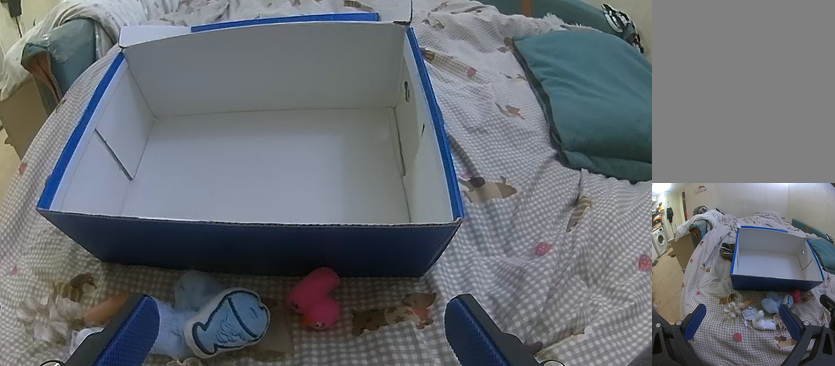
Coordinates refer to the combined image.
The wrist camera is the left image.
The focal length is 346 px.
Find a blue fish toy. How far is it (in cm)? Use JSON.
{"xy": [228, 319], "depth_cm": 22.0}
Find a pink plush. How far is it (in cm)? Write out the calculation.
Pixel: (315, 298)
Endpoints: (304, 277), (336, 323)
Size in pixels = √((336 − 304)² + (323 − 277)²) = 56 px
Actual size ≈ 4.4 cm
Depth = focal length × actual size / size in pixels = 346 × 4.4 / 56 = 27.2 cm
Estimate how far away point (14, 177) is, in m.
0.42
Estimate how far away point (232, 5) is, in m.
1.21
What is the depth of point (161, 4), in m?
1.03
